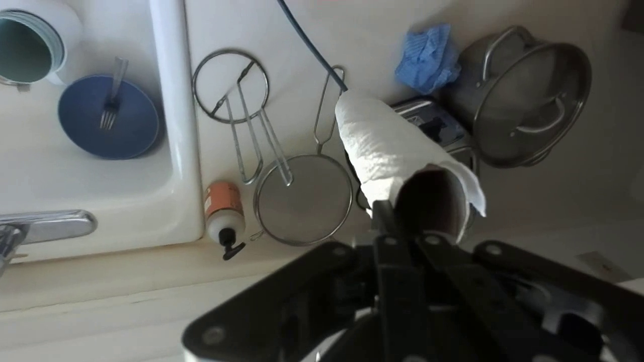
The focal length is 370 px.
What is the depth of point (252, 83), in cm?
62.4
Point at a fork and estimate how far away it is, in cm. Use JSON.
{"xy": [118, 78], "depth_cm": 66.0}
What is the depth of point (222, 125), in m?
0.649
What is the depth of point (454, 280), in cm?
9.8
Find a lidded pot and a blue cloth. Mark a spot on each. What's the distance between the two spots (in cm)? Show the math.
Lidded pot: pixel (536, 105), depth ≈ 66.8 cm
Blue cloth: pixel (428, 60), depth ≈ 64.5 cm
Gap in the image plane ≈ 21.4 cm
Depth gap = 66.8 − 64.5 = 2.3 cm
Total distance = √(gap in the image plane² + depth gap²) = √(21.4² + 2.3²) = 21.5 cm
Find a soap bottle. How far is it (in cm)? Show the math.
Pixel: (225, 205)
Opposite edges: (206, 222), (243, 218)
Span in the image = √((243 − 206)² + (222 − 218)²) = 37 px
True span ≈ 6.4 cm
Depth = focal length × true span / span in the image = 370 × 6.4 / 37 = 64.0 cm
